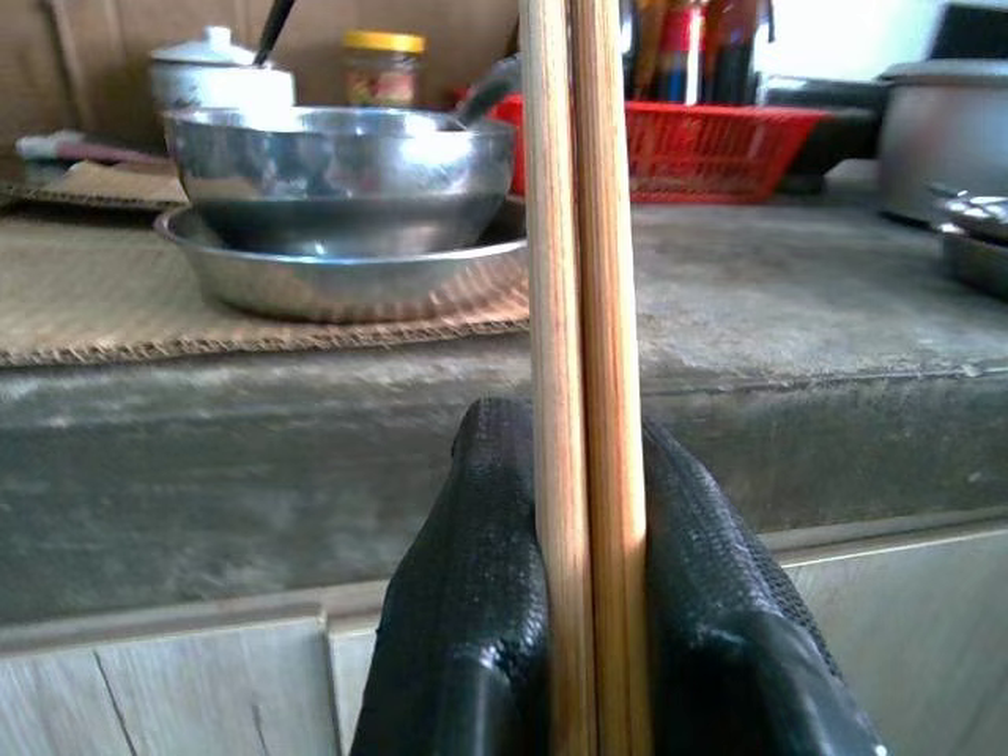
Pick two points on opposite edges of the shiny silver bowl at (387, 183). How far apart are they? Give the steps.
Physical span: about 12.9 cm
Edge pixels: (179, 177), (507, 187)
Span in the image = sqrt((507 - 179)^2 + (187 - 177)^2) = 328 px
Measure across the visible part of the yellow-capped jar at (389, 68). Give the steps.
Physical span: about 6.8 cm
Edge pixels: (345, 68), (419, 68)
Span in the image = 419 - 345 = 74 px
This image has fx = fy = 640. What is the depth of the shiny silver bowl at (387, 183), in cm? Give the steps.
Distance from the camera = focal length * physical span / span in the image = 640 * 12.9 / 328 = 25.2 cm
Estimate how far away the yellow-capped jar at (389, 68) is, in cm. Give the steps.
Distance from the camera = focal length * physical span / span in the image = 640 * 6.8 / 74 = 58.8 cm
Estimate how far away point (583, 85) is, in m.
0.077
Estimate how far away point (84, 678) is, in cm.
22.9
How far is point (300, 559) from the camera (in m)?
0.225
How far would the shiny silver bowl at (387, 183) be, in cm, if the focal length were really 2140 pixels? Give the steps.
Distance from the camera = focal length * physical span / span in the image = 2140 * 12.9 / 328 = 84.2 cm
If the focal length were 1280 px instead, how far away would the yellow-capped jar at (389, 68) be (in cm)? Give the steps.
Distance from the camera = focal length * physical span / span in the image = 1280 * 6.8 / 74 = 117.6 cm
